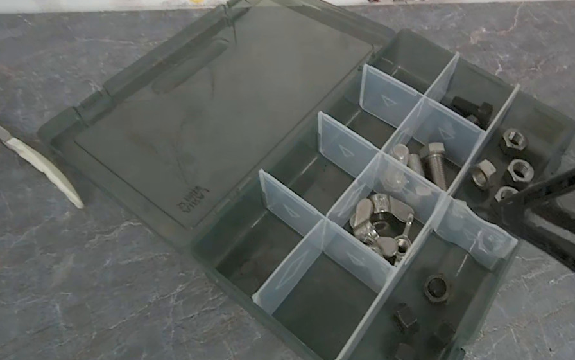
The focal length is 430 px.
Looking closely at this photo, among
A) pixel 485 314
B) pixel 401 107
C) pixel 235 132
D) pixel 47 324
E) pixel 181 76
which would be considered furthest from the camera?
pixel 181 76

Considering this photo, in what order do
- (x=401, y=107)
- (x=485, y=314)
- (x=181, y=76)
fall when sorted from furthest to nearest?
(x=181, y=76) → (x=401, y=107) → (x=485, y=314)

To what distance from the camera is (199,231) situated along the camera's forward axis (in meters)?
0.328

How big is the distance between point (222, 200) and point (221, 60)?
0.175m

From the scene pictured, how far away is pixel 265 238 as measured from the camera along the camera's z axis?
0.369 meters

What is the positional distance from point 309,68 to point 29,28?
1.028 ft

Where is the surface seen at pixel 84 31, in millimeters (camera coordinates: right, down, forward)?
(-218, -154, 520)

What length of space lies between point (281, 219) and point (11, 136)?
24.5 centimetres

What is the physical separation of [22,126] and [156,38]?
154mm

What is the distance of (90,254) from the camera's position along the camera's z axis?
14.90 inches

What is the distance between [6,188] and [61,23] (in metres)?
0.204

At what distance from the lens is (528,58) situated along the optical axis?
18.46 inches

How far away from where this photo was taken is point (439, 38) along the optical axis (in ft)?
1.615

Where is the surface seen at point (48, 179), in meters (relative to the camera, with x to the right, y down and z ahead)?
(-0.203, -0.001, 0.418)

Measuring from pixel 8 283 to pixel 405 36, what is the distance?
1.315ft

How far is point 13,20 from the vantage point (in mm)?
535

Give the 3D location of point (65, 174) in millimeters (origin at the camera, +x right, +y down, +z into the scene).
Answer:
(-190, -5, 419)

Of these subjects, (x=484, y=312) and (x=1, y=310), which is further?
(x=1, y=310)

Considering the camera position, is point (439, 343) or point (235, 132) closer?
point (439, 343)

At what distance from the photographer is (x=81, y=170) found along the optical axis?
15.97 inches

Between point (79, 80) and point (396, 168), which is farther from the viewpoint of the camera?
point (79, 80)

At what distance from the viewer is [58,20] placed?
0.532 meters

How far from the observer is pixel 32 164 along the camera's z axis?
427 millimetres
